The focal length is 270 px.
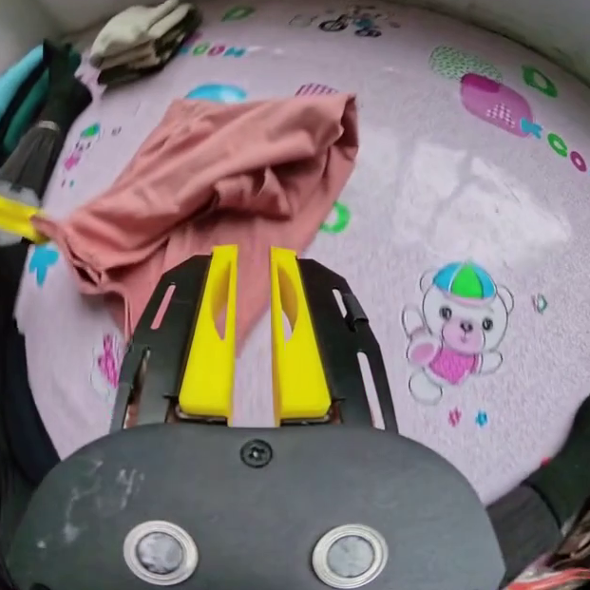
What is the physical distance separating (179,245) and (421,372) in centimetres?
39.1

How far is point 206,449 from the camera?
0.163ft

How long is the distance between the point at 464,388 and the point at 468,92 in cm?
55.4

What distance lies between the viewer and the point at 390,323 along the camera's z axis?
1.152 feet

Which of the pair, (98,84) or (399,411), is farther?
(98,84)

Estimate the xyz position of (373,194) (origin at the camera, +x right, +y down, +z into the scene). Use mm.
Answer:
(125, -149, 385)

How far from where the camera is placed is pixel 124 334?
1.250 feet

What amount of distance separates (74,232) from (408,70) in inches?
29.60

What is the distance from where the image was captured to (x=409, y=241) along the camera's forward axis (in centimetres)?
36.6

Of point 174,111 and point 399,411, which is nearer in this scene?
point 399,411

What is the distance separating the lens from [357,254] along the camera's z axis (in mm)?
372

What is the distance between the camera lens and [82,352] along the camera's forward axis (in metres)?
0.388

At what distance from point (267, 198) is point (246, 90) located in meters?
0.328

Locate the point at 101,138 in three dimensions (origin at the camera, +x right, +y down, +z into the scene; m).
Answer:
(-0.506, -0.399, 0.495)

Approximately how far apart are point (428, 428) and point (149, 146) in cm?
67.0

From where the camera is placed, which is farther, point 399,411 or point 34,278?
point 34,278

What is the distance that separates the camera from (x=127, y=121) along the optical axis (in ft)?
1.613

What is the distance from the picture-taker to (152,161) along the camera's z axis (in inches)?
15.87

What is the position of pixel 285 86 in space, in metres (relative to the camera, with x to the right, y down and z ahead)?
(-0.005, -0.426, 0.445)

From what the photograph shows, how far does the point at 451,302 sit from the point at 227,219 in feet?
1.131

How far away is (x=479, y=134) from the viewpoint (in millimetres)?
380
